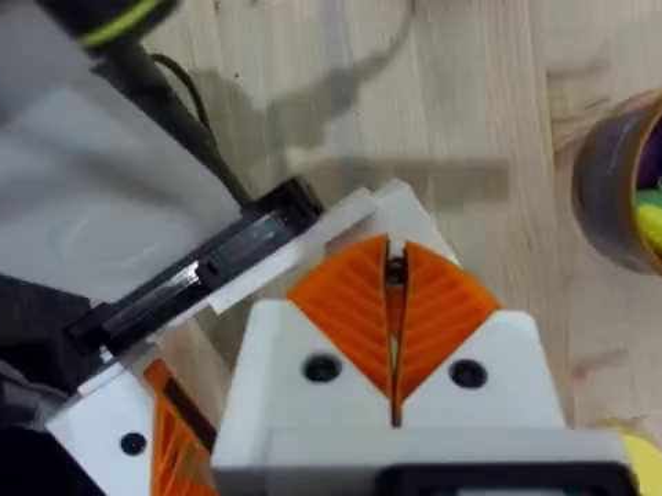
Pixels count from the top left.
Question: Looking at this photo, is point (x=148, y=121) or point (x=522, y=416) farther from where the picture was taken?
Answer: Point (x=148, y=121)

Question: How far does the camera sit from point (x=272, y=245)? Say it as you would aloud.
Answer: Seven inches

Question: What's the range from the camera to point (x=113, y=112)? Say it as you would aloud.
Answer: Five inches

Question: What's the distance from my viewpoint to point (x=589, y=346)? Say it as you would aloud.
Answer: Fifteen inches

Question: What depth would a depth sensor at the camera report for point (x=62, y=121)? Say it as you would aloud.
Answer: Five inches

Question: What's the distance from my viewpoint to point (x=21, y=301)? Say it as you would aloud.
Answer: Fifty-one inches

